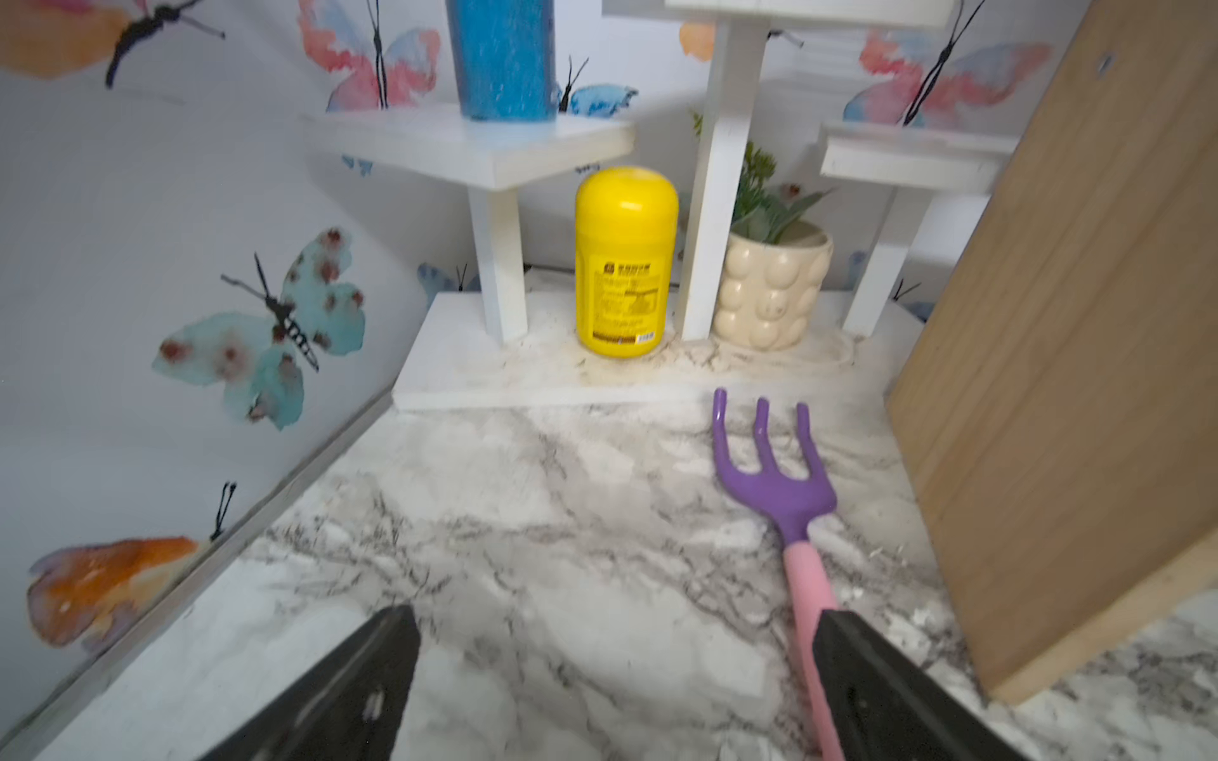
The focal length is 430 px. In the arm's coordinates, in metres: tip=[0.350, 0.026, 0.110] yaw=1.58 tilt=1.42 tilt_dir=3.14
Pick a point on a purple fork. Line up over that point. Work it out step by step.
Purple fork: pixel (778, 487)
Going straight down, the gripper lands: below the image
Offset right in the image: about 0.104 m
Offset up in the image: about 0.128 m
Image right, in the arm's axes = (cos(yaw), sin(yaw)) = (cos(1.58), sin(1.58)) = (-0.009, 1.000)
Image up, in the arm's axes = (-sin(yaw), cos(yaw)) = (-1.000, -0.009)
Move = offset right * image right + offset up * image up = 0.104 * (-0.009, 1.000) + 0.128 * (-1.000, -0.009) = (-0.129, 0.103) m
New position = tip + move = (0.350, 0.026) + (-0.129, 0.103) = (0.221, 0.129) m
Distance to move = sqrt((-0.129)^2 + 0.103^2) = 0.165 m
Already lined up (within 0.02 m)? 0.165 >= 0.02, so no
